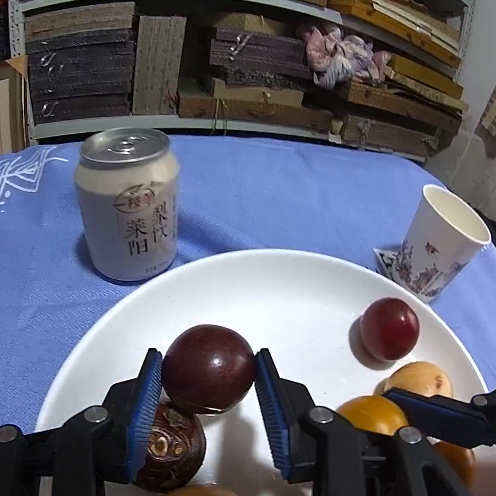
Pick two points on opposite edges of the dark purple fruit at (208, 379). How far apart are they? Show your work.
True size ≈ 3.6 cm
Endpoints: (208, 324), (208, 414)
Apparent size = 414 - 324 = 90 px
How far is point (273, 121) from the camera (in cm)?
103.6
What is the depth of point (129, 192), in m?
0.153
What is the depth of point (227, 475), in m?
0.124
